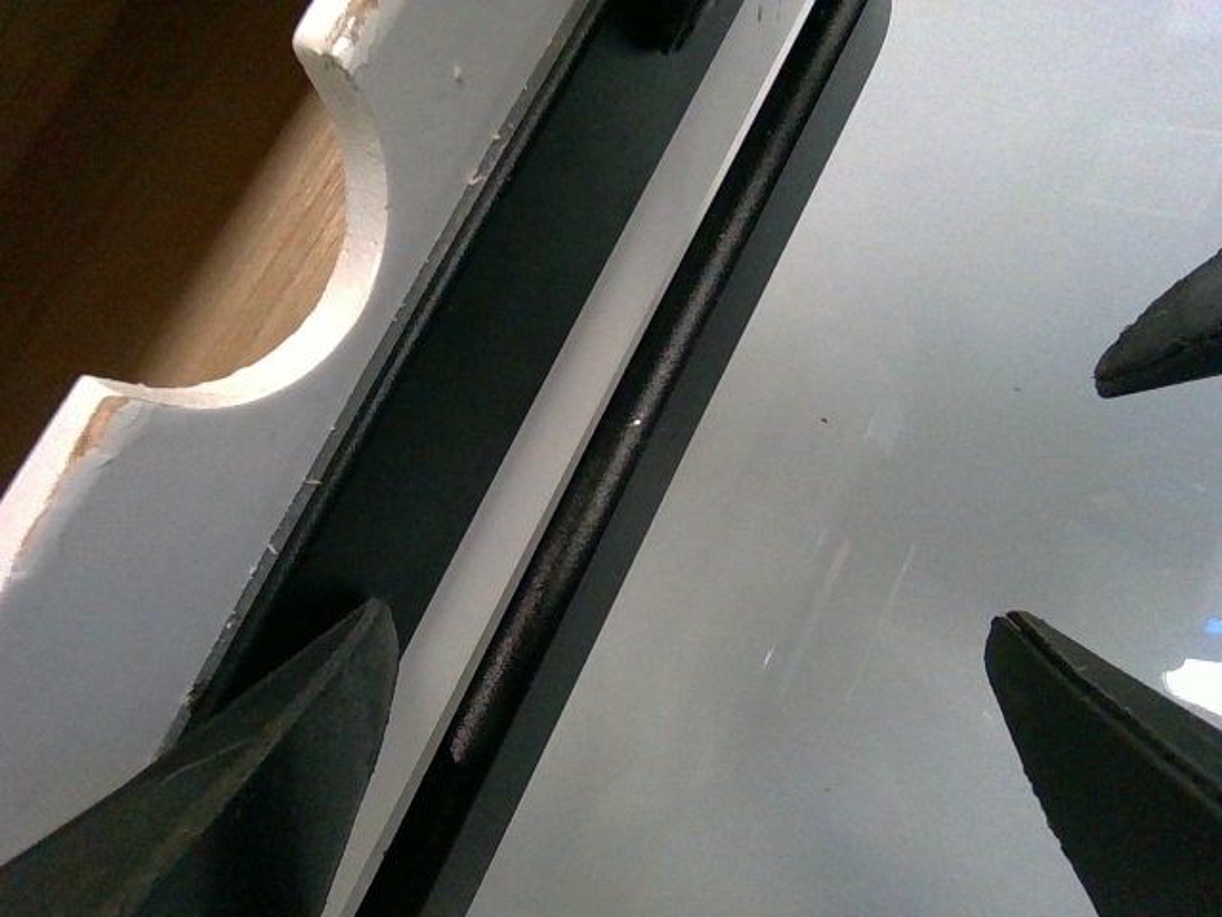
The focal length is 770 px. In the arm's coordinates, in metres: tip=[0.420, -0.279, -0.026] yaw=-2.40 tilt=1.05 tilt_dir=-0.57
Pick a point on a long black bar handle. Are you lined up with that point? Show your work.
Long black bar handle: pixel (629, 421)
Going straight down, the gripper lands at: (843, 756)
Gap right in the picture: about -0.001 m
Gap up in the picture: about 0.024 m
Picture right, in the arm's axes = (cos(yaw), sin(yaw)) = (cos(-2.40), sin(-2.40)) = (-0.737, -0.675)
Picture up, in the arm's axes = (-sin(yaw), cos(yaw)) = (0.675, -0.737)
Move = gap right * picture right + gap up * picture up = -0.001 * (-0.737, -0.675) + 0.024 * (0.675, -0.737) = (0.017, -0.017) m
Target = tip + move = (0.420, -0.279) + (0.017, -0.017) = (0.437, -0.296) m
Distance to move = sqrt(0.017^2 + (-0.017)^2) = 0.024 m
Lined up (within 0.02 m)? 0.024 >= 0.02, so no
